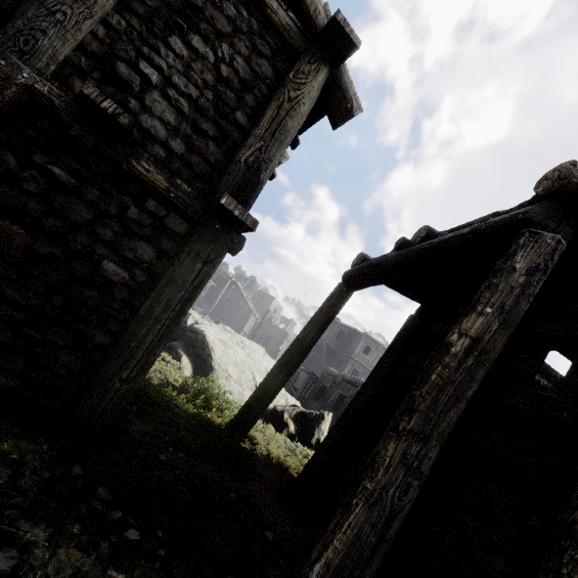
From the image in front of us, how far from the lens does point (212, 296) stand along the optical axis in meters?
50.2

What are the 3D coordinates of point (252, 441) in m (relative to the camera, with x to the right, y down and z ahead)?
(-0.92, 3.77, 7.97)

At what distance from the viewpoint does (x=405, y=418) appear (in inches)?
109

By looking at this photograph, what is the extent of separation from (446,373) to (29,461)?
3.70m

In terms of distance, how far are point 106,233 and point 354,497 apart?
3530mm

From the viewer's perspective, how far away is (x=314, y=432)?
37.2 feet

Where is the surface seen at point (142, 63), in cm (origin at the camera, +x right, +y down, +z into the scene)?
(-162, -248, 363)

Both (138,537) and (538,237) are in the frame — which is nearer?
(138,537)

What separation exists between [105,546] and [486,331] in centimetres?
362

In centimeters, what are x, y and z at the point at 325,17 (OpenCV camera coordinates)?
(51, -383, 473)

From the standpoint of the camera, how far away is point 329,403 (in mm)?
16914

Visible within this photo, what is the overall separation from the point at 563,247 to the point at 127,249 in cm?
446

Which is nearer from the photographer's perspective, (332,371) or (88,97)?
(88,97)

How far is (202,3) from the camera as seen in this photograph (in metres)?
4.05

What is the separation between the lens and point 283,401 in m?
12.9

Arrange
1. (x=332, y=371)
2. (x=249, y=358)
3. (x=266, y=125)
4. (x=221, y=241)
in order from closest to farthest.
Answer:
(x=221, y=241) < (x=266, y=125) < (x=249, y=358) < (x=332, y=371)

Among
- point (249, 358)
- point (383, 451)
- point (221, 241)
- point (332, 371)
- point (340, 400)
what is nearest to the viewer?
point (383, 451)

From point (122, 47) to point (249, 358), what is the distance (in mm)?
11272

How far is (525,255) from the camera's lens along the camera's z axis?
10.4ft

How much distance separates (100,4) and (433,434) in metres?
5.28

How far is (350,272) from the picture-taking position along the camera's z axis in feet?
23.8

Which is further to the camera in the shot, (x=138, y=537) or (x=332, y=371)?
(x=332, y=371)

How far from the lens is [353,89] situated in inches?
197
